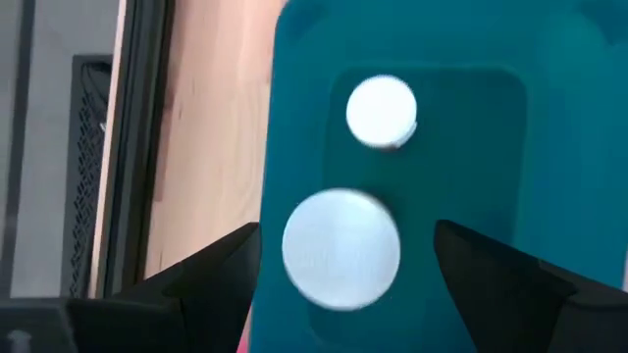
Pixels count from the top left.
1. Next: depth of the spot at pixel column 398, row 195 minus depth of the spot at pixel column 95, row 326. Answer in a sentence.
The depth of the spot at pixel column 398, row 195 exceeds that of the spot at pixel column 95, row 326 by 144 mm.
2. What's the range from the camera to the spot at pixel column 348, row 167? Answer in a sentence.
From the look of it, the spot at pixel column 348, row 167 is 188 mm from the camera.
3. Camera distance of the spot at pixel column 498, row 152? Answer in a sentence.
From where the picture was taken, the spot at pixel column 498, row 152 is about 170 mm away.
4. i need the depth for the spot at pixel column 481, row 221
Answer in a sentence.
The camera is separated from the spot at pixel column 481, row 221 by 172 mm.
5. Estimate the distance between the camera and the spot at pixel column 611, row 165. Answer in a sentence.
The camera's distance to the spot at pixel column 611, row 165 comes out to 157 mm.
